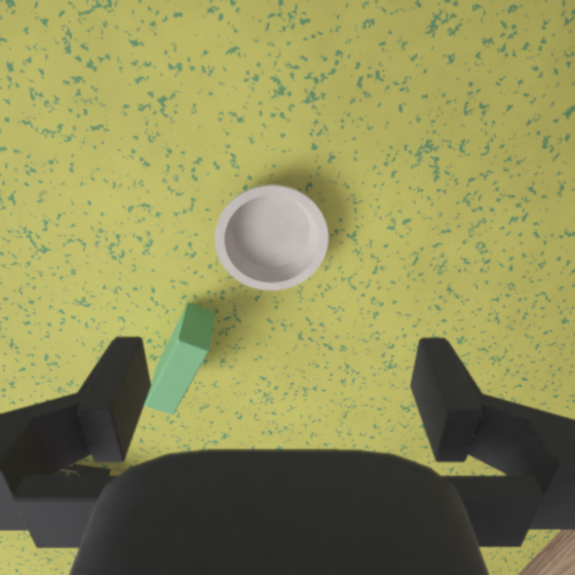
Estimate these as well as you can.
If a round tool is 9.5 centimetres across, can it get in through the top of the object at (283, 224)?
No
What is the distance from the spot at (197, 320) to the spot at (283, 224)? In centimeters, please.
7.2 centimetres
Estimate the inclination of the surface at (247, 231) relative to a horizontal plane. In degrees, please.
0 degrees
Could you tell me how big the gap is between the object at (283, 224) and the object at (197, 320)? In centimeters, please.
3.3 centimetres
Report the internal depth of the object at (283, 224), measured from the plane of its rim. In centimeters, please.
1.1 centimetres
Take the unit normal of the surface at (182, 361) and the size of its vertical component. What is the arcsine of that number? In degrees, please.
90 degrees
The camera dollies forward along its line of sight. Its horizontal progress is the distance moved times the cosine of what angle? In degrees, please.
60 degrees
